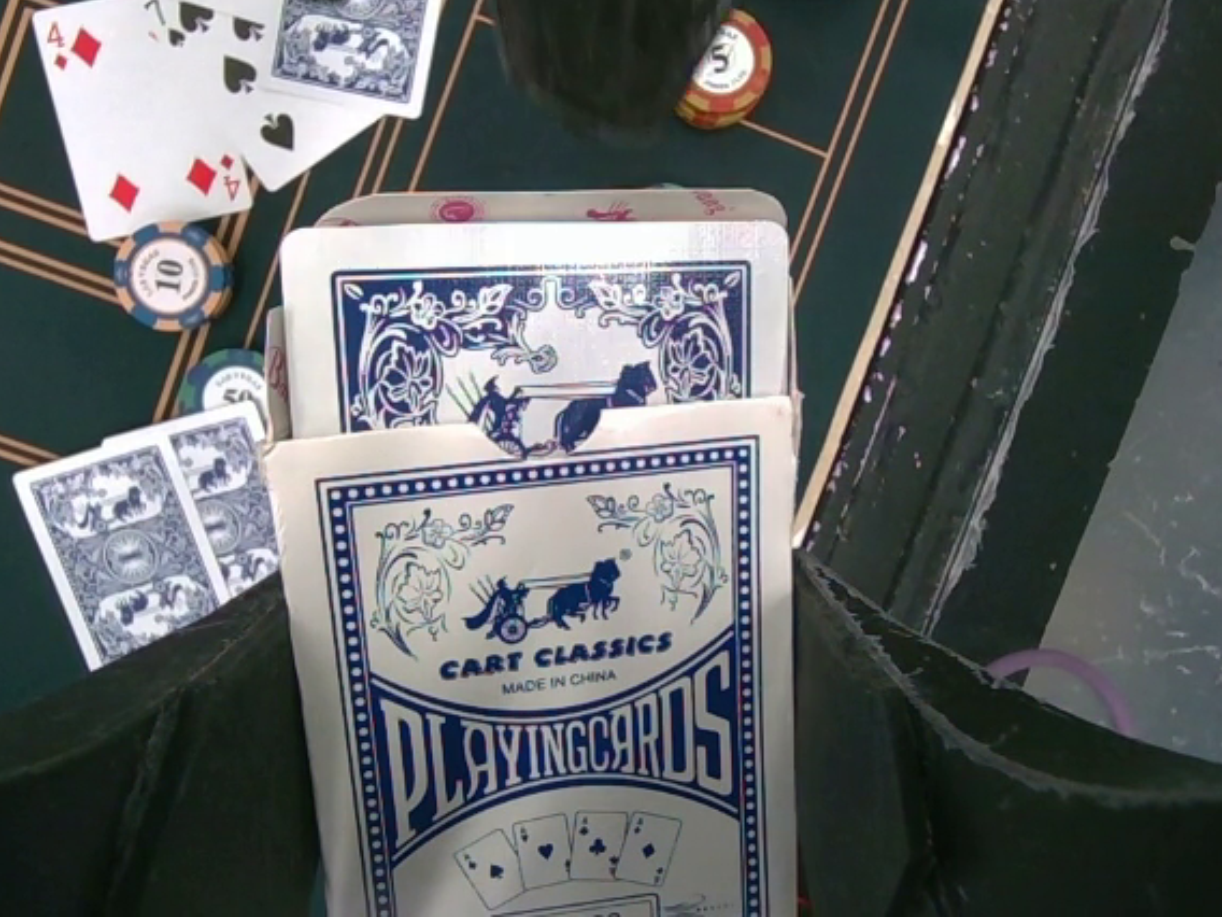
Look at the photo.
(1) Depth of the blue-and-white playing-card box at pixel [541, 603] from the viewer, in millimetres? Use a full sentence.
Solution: The blue-and-white playing-card box at pixel [541, 603] appears at a camera distance of 115mm.
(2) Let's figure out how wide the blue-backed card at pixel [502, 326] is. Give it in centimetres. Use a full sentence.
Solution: In reality, the blue-backed card at pixel [502, 326] is 2.8cm wide.
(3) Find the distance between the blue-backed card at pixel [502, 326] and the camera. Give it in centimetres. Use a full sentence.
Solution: The range from the camera to the blue-backed card at pixel [502, 326] is 11.1cm.
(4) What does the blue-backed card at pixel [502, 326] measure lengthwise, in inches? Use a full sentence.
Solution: From one end to the other, the blue-backed card at pixel [502, 326] is roughly 2.4in.
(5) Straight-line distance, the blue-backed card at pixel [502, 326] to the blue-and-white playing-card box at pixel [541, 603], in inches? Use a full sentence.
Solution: As the crow flies, the blue-backed card at pixel [502, 326] to the blue-and-white playing-card box at pixel [541, 603] is 1.4in.
